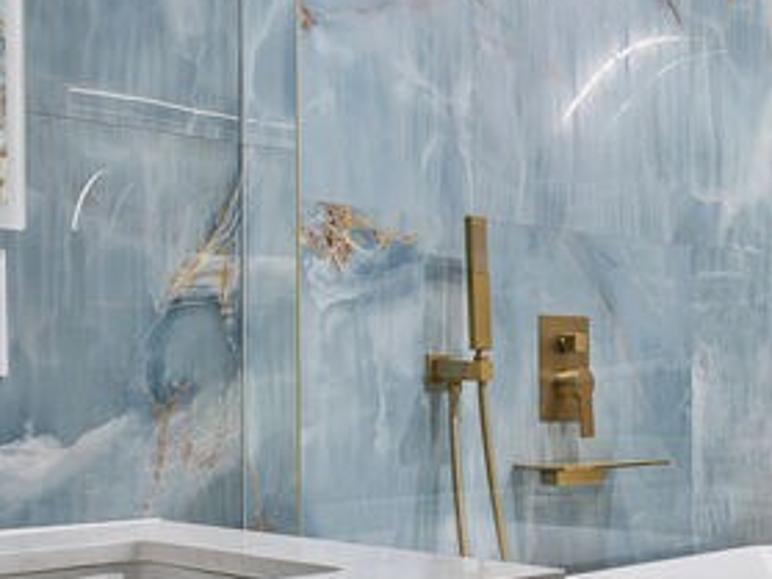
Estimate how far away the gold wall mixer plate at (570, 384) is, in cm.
206.1
